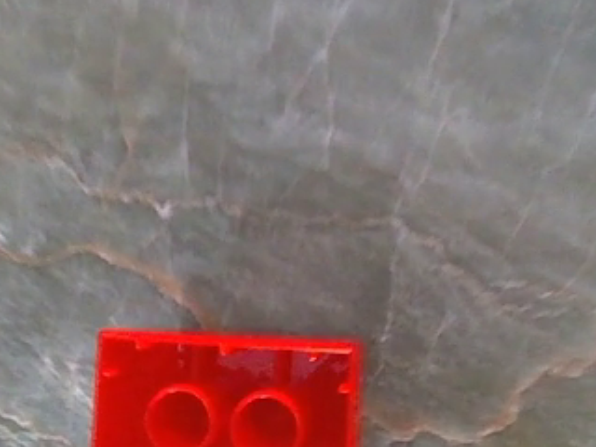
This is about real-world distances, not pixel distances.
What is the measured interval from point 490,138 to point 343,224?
0.114 feet

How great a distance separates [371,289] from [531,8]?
6.7 cm

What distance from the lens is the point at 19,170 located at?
0.539 feet

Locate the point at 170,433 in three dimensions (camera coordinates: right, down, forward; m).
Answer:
(-0.023, 0.038, 0.132)

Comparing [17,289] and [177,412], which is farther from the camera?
[17,289]

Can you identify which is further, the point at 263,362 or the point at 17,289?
the point at 17,289

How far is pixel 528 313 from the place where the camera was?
145mm

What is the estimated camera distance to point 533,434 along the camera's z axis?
0.466 ft

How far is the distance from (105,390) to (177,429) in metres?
0.015

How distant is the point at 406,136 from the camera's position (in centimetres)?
15.2

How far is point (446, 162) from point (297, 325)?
0.045 meters

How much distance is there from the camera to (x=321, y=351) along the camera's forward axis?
127 millimetres

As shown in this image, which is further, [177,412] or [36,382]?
[36,382]

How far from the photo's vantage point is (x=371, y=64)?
0.154 meters

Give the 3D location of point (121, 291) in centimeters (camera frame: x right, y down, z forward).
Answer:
(-3.8, 1.5, 15.8)

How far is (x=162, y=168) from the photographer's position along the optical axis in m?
0.159

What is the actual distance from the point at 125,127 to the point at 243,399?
6.7 centimetres

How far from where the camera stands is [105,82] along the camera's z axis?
163mm

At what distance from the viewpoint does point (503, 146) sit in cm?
14.8

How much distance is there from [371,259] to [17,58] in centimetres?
9.4

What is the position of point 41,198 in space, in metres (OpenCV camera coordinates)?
(-0.058, -0.006, 0.163)
